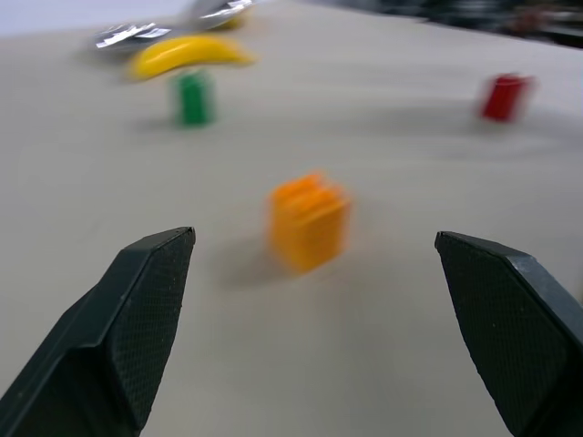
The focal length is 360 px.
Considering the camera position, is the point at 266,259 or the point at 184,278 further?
the point at 266,259

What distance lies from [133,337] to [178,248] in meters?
0.030

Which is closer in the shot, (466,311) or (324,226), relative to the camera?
(466,311)

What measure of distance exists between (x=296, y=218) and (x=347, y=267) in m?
0.040

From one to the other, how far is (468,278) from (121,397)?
78mm

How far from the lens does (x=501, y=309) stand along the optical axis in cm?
7.2

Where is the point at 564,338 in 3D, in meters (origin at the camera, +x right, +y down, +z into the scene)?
(0.045, 0.020, 0.058)

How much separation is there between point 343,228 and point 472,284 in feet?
0.369

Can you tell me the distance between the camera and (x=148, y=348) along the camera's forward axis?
0.069 metres

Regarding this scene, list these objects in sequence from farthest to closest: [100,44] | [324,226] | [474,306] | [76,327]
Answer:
[100,44]
[324,226]
[474,306]
[76,327]

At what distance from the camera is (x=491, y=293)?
0.248 ft

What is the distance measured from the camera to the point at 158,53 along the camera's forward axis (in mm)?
440

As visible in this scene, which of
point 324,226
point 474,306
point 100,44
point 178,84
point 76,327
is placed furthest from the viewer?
point 100,44

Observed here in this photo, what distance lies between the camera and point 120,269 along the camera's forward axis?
2.77 inches

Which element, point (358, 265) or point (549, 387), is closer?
point (549, 387)

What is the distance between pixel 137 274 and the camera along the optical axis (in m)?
0.068

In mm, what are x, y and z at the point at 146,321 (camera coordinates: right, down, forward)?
(-28, 20, 68)

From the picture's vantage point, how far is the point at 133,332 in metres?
0.064

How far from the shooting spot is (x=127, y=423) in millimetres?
65

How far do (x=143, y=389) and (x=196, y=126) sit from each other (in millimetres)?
298

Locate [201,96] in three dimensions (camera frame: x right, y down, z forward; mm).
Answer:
(-81, -113, 326)

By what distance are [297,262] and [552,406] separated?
13.8 centimetres

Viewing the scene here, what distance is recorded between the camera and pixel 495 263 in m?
0.075
